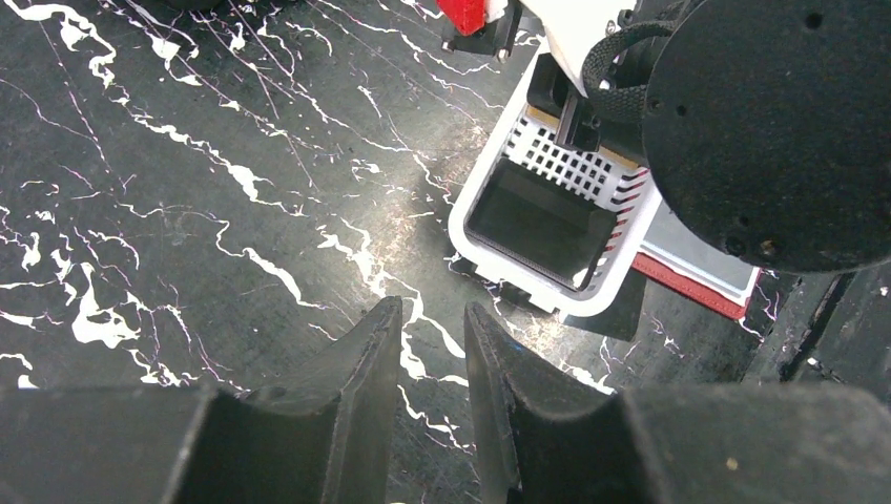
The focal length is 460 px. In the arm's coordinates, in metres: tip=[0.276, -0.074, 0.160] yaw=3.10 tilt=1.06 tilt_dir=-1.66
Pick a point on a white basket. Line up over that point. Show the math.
White basket: pixel (598, 177)
Spot straight below the gripper: (413, 324)
Gap right in the picture ≈ 0.127 m
Gap up in the picture ≈ 0.100 m
Picture right, in the arm's axes = (cos(yaw), sin(yaw)) = (cos(3.10), sin(3.10)) = (-0.999, 0.042)
Picture up, in the arm's axes = (-sin(yaw), cos(yaw)) = (-0.042, -0.999)
Move = gap right × picture right + gap up × picture up = 0.127 × (-0.999, 0.042) + 0.100 × (-0.042, -0.999) = (-0.131, -0.095) m
Target = tip + move = (0.276, -0.074) + (-0.131, -0.095) = (0.145, -0.169) m
Length of the move = √((-0.131)² + (-0.095)²) = 0.162 m
Already lined up (within 0.02 m)? 0.162 ≥ 0.02, so no
